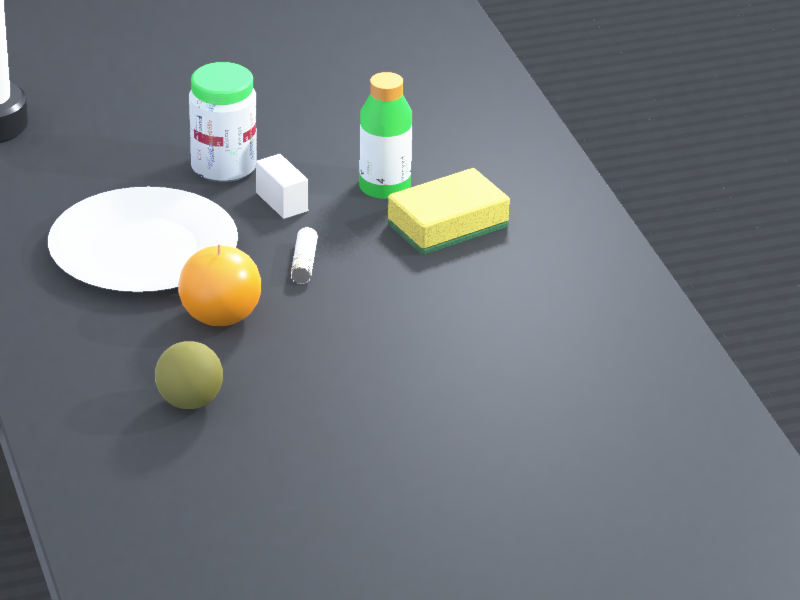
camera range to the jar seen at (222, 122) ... 254 centimeters
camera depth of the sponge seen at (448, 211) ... 249 centimeters
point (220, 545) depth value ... 215 centimeters
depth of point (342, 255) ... 249 centimeters
